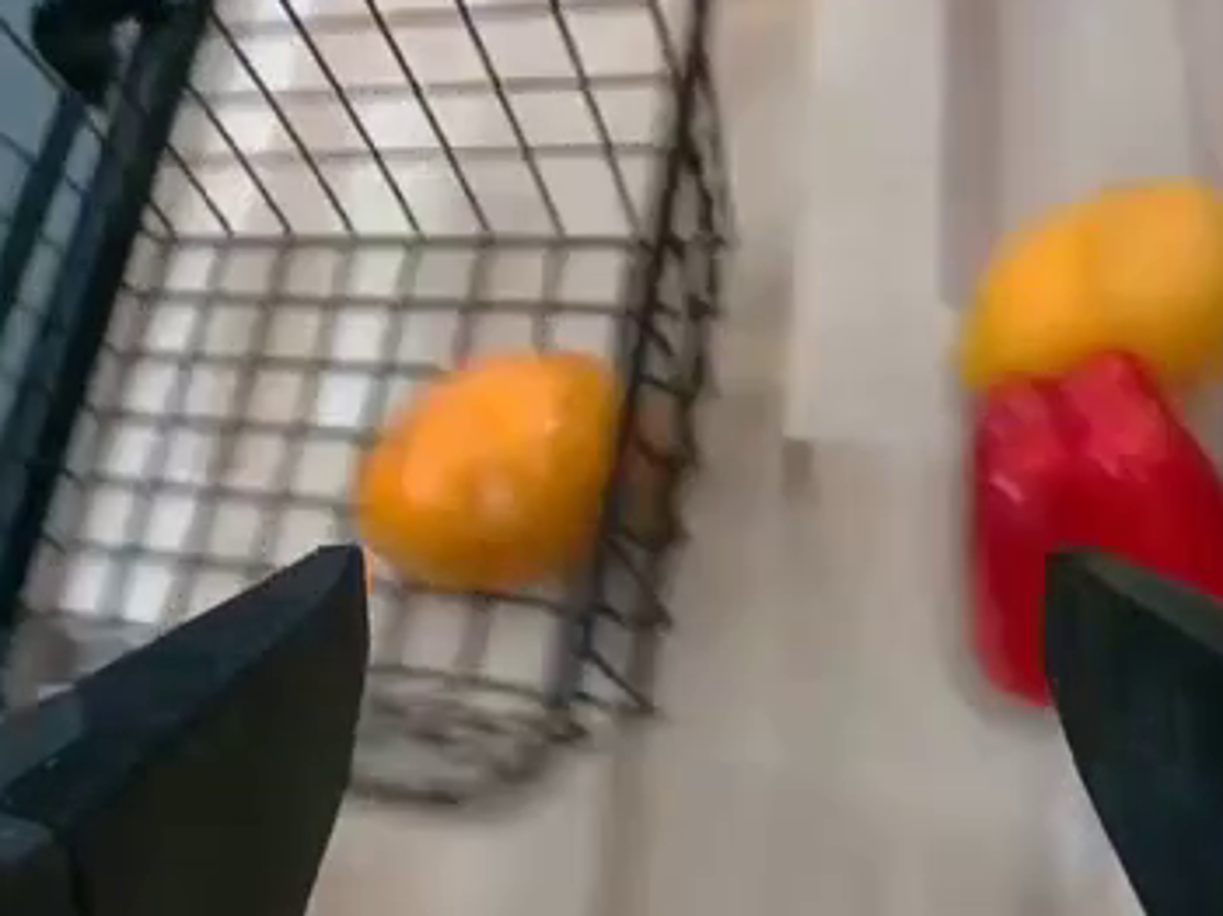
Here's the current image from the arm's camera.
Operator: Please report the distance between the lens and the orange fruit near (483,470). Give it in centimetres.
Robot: About 30.2 cm from the camera.
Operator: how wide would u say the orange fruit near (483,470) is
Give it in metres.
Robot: I'd say 0.071 m.
